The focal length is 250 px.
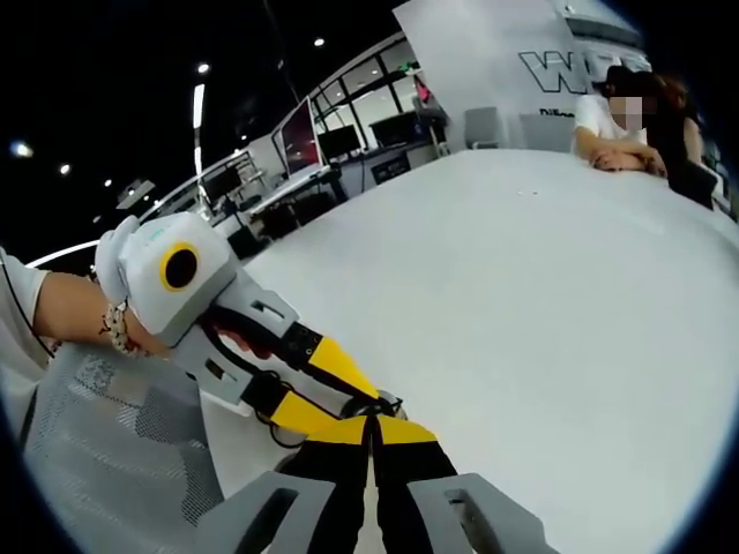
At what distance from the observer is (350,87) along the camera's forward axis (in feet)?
9.710

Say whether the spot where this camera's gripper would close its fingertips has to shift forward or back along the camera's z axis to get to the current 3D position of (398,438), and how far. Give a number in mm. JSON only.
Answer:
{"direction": "back", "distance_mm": 45}

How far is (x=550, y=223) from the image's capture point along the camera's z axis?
257 mm

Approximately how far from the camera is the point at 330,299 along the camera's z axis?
0.921 ft

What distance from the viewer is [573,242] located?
0.211m

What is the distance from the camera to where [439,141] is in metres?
2.043

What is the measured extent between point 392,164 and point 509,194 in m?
1.889

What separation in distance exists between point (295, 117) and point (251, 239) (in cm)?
321.3

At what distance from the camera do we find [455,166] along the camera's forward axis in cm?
65.0

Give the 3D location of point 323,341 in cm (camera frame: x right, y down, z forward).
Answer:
(-2.9, 2.7, 14.4)

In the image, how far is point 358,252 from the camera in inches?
14.06

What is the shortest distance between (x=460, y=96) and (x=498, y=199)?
84.88 inches

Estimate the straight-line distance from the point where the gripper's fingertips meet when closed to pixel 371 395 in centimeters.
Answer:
1.2

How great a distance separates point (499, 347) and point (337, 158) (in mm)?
2794

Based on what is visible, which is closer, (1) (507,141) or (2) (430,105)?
(1) (507,141)

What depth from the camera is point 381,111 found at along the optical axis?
2.987m

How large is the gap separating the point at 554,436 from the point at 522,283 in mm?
144

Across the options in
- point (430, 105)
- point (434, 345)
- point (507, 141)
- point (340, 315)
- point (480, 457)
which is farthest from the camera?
point (430, 105)

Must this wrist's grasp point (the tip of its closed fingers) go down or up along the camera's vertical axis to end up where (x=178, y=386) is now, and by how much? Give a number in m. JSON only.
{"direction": "down", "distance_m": 0.055}

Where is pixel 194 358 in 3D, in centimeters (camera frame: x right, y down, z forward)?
(-11.1, 3.9, 12.0)

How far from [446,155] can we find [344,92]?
2.618 m

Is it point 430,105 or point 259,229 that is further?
point 259,229

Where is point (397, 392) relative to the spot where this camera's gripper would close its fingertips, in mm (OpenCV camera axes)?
(14, 6, 35)

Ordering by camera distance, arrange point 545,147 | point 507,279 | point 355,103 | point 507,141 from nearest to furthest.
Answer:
point 507,279, point 545,147, point 507,141, point 355,103

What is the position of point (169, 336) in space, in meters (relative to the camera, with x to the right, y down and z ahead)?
(-0.123, 0.024, 0.109)

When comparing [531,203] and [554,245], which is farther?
[531,203]

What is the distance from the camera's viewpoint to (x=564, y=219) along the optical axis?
0.827ft
